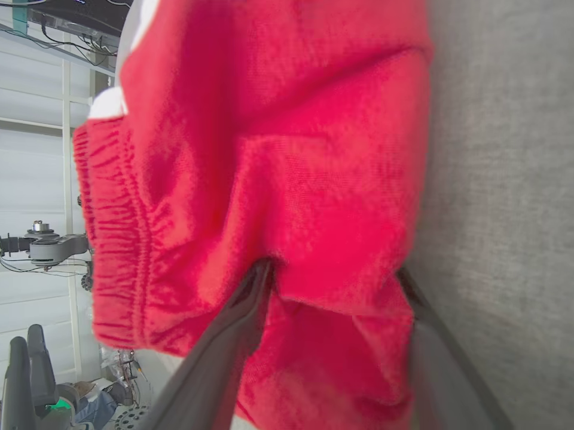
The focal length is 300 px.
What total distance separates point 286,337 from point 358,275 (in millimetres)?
38

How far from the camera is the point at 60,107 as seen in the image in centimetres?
188.2

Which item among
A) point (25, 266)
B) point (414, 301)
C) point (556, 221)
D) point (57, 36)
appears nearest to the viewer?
point (556, 221)

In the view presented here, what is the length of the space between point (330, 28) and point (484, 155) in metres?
0.051

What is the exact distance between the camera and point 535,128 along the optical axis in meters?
0.059

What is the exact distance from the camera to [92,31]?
114.1 cm

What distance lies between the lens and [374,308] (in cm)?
7.5

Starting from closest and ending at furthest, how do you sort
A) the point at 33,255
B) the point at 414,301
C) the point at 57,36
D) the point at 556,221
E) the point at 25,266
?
the point at 556,221
the point at 414,301
the point at 57,36
the point at 33,255
the point at 25,266

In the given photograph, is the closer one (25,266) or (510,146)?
(510,146)

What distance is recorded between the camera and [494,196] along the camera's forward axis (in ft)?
0.214

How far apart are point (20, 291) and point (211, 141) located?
7.603ft

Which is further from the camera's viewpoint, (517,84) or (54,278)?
(54,278)

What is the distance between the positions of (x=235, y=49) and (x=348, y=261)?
70 millimetres

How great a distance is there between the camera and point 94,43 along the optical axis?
1236 mm

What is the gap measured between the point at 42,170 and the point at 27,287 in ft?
2.252

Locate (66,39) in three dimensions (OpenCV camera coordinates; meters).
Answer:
(-0.866, -0.691, 1.219)

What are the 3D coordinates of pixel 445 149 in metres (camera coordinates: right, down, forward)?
(0.043, -0.018, 0.075)

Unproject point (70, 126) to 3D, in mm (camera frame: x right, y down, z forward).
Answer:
(-1292, -530, 1889)

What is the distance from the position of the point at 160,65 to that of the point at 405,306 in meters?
0.094

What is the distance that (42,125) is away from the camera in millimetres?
1861

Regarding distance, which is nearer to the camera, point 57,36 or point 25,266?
point 57,36

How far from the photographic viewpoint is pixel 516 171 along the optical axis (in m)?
0.062

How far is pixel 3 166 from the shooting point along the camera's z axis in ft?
5.900
